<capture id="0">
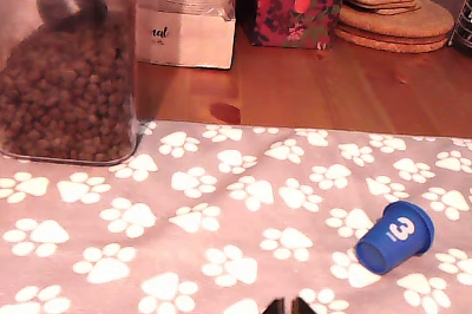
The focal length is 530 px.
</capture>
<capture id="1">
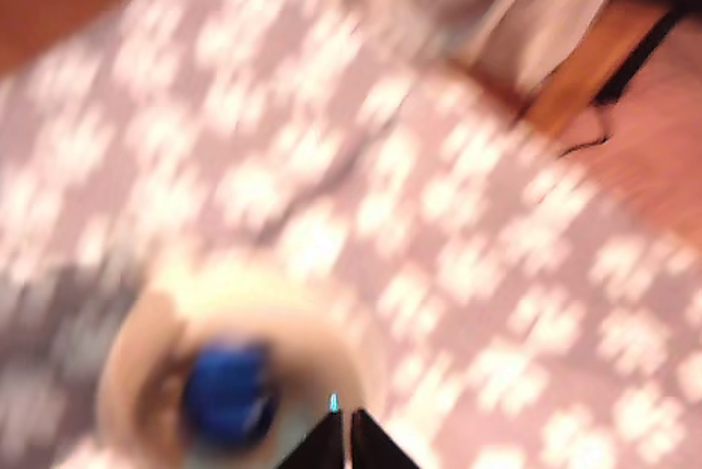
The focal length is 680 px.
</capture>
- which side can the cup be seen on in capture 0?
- right
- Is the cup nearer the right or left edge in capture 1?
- left
